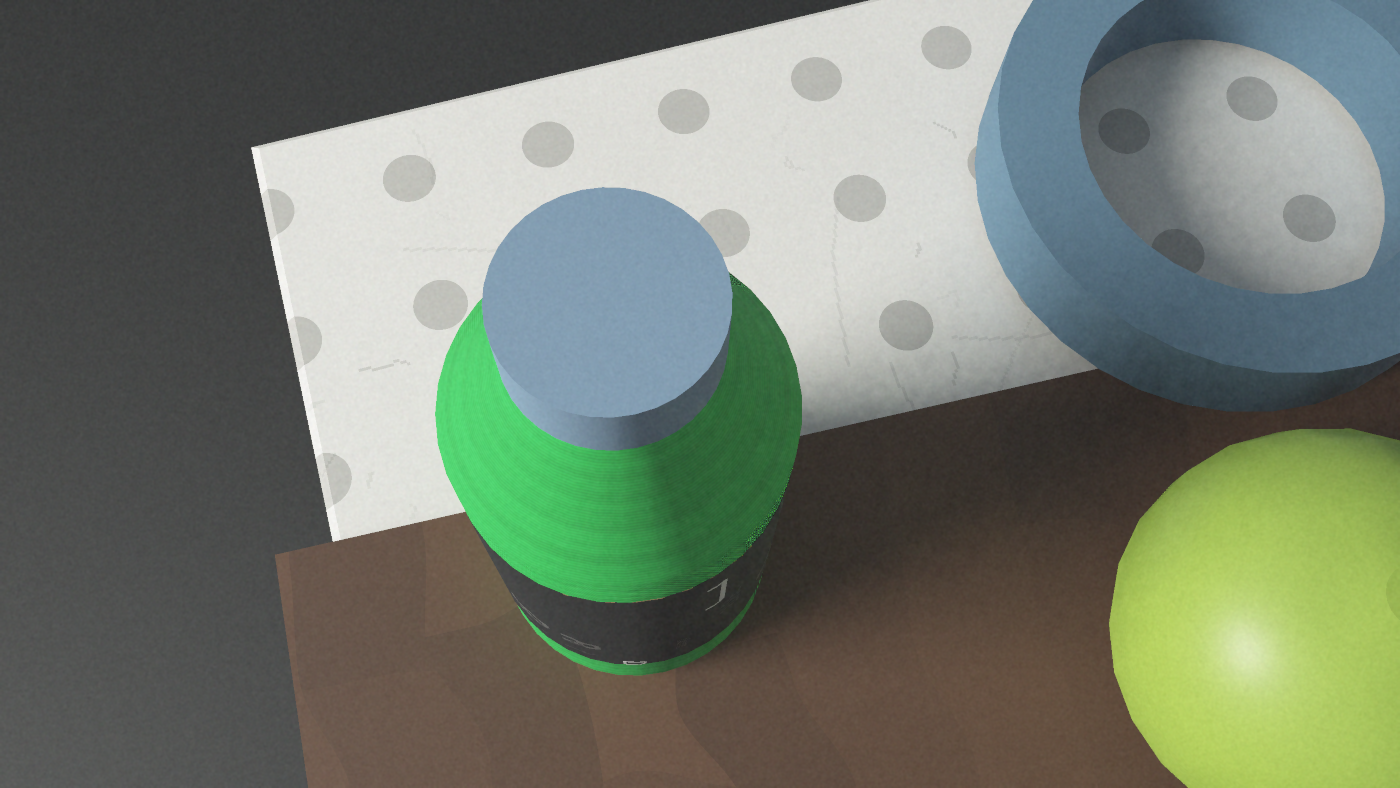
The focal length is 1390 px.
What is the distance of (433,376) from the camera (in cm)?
30.1

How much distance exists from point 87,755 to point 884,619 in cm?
72.8

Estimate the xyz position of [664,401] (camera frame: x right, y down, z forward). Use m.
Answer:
(-0.004, 0.001, 0.163)

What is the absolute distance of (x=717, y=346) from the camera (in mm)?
165

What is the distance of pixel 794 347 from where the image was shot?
0.304 metres

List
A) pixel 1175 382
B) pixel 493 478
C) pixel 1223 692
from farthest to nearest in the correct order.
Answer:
pixel 1175 382 > pixel 1223 692 > pixel 493 478

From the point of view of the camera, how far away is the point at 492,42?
1.030m

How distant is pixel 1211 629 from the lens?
0.741ft

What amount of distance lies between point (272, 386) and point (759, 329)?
2.613ft

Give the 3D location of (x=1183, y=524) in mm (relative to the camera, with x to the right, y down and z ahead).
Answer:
(83, 22, 238)

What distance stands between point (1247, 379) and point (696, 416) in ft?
0.493

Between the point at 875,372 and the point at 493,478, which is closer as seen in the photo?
the point at 493,478

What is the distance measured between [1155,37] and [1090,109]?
23 mm

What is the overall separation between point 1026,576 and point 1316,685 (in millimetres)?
75

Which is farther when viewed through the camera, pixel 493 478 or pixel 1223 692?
pixel 1223 692

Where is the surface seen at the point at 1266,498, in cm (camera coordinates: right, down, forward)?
(9.4, 1.7, 23.0)

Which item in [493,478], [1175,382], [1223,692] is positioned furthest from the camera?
[1175,382]

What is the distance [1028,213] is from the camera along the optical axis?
0.286 metres

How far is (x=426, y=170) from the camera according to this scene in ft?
1.041

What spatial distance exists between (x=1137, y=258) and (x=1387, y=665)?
0.326 feet

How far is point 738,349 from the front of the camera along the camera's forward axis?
0.613ft

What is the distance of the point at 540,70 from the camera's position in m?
1.022

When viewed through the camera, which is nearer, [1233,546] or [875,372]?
[1233,546]
